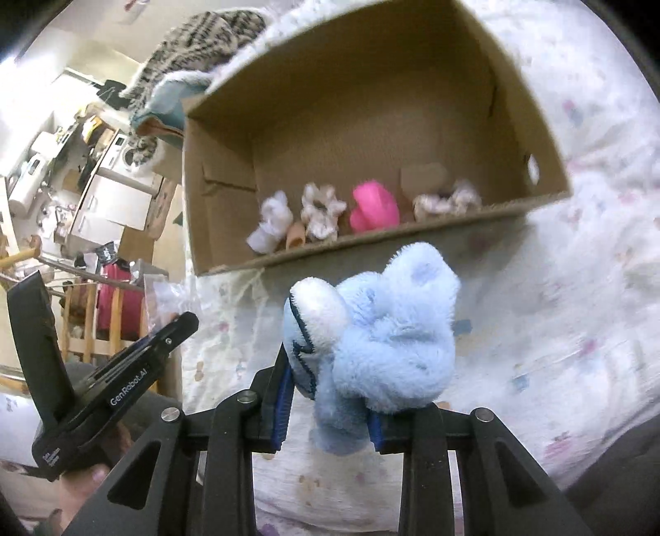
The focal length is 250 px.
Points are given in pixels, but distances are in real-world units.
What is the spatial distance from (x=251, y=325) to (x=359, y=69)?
0.298 m

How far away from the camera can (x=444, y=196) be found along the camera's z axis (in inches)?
7.47

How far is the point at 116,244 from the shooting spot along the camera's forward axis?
5.253ft

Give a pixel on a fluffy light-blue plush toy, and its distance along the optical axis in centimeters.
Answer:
[383, 337], 7.4 centimeters

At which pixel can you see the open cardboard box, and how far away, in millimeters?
(372, 83), 205 millimeters

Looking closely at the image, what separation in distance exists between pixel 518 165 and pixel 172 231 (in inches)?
81.92

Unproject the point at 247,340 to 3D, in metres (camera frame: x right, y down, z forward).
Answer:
(-0.091, 0.061, 0.272)

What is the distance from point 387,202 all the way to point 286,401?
0.550ft

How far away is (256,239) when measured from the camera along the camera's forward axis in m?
0.267

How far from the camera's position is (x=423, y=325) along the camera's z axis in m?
0.069

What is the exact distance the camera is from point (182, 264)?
4.659 feet

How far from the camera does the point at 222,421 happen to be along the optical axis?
0.065 metres

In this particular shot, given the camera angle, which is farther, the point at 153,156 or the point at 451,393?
the point at 153,156

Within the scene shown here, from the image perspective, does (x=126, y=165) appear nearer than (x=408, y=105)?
No

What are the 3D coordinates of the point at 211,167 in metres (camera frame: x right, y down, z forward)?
(-0.125, -0.128, 0.230)

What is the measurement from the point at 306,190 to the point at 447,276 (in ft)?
0.625

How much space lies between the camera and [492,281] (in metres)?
0.158

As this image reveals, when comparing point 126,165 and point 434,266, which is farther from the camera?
point 126,165

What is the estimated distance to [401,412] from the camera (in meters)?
0.072
